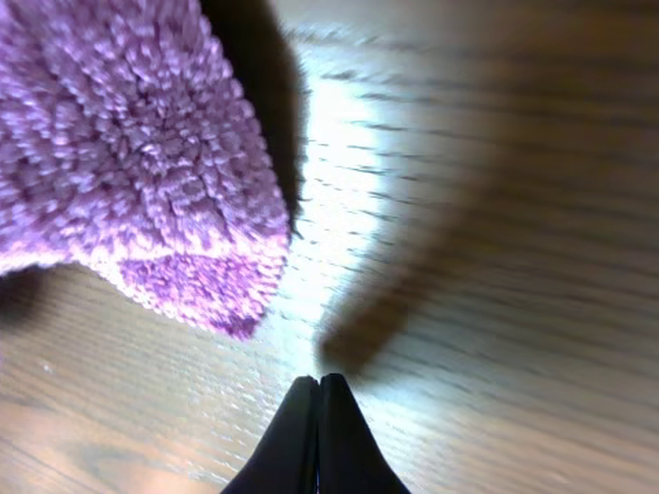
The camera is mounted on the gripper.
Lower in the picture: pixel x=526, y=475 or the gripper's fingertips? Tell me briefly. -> In the picture, pixel x=526, y=475 appears lower than the gripper's fingertips.
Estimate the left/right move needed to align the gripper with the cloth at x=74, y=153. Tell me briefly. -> 3.5 centimetres left, approximately.
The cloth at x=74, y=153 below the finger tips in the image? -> No.
